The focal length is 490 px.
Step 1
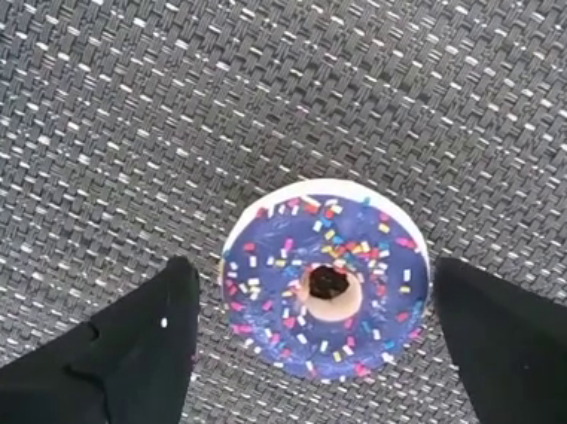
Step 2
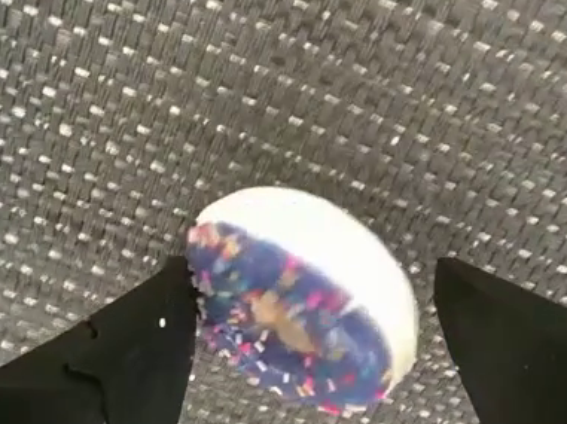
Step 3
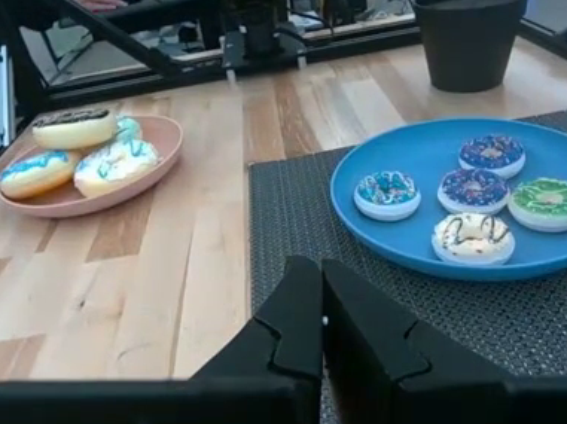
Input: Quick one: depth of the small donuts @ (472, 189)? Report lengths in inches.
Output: around 13.9in
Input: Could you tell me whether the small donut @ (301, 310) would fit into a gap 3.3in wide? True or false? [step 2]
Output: true
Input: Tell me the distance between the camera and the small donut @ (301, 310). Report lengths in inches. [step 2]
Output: around 3.5in
